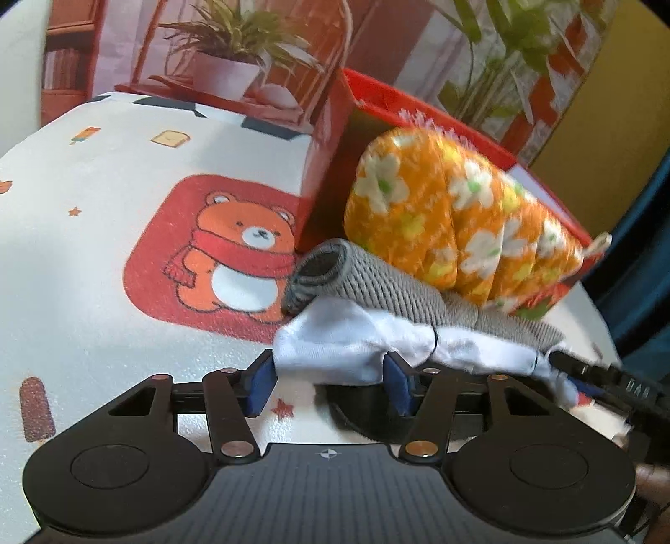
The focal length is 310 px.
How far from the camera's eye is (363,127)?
0.578ft

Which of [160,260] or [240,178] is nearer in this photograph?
[160,260]

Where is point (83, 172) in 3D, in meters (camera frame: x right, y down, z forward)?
(-0.235, -0.105, 0.216)

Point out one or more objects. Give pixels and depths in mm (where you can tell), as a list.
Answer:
- orange flowered oven mitt (439, 217): 162 mm
- box (376, 105)
- white cloth (335, 347): 152 mm
- grey knitted cloth (376, 284): 160 mm

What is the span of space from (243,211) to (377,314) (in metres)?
0.16

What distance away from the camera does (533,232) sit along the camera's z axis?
0.18 m

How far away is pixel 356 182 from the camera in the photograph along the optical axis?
16.3cm

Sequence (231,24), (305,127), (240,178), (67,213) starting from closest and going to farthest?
(67,213) → (240,178) → (231,24) → (305,127)

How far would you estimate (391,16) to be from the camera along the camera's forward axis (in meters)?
0.41

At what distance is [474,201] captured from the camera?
0.16m

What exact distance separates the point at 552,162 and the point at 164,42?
0.91m

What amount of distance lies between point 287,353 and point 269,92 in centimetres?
57.2

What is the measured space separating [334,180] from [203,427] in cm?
17.1

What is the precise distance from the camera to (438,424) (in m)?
0.07

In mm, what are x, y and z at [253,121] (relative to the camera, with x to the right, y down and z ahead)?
(-117, -247, 429)

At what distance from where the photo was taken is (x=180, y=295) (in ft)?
0.60

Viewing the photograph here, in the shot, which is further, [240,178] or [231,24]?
[231,24]

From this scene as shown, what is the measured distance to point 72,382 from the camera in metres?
0.12
